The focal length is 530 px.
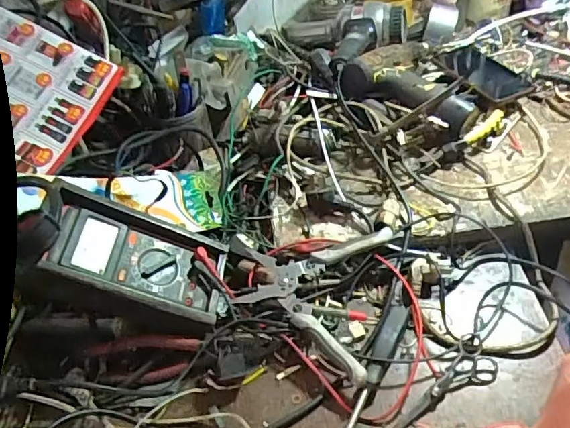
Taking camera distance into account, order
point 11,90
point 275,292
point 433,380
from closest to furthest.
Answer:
1. point 433,380
2. point 275,292
3. point 11,90

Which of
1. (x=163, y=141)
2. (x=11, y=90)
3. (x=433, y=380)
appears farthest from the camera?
(x=163, y=141)

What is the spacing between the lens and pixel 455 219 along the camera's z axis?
2.017 ft

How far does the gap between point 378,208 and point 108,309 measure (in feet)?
1.086

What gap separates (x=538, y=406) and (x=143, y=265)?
0.407 m

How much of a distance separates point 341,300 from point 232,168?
25.4 cm

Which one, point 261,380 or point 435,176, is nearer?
point 261,380

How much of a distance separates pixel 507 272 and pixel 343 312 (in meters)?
0.208

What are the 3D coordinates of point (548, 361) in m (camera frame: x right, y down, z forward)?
(0.261, 0.146, 0.523)

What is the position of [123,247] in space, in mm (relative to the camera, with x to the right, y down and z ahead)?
(-168, 35, 551)

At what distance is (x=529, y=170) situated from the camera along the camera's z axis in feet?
2.211

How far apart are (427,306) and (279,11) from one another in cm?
66.3

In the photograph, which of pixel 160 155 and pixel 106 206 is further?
pixel 160 155

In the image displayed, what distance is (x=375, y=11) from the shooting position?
0.861 meters

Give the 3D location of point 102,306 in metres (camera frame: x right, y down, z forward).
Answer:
(-0.182, 0.093, 0.529)

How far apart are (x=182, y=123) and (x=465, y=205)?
387 millimetres

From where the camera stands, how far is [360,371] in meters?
0.505

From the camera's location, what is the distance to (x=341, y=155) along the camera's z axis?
744 mm

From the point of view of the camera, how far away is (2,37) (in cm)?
65.7

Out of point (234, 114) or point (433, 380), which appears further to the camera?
point (234, 114)

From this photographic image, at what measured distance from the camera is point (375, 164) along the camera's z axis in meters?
0.711

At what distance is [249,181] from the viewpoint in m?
0.718

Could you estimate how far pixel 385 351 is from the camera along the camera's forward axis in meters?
0.522
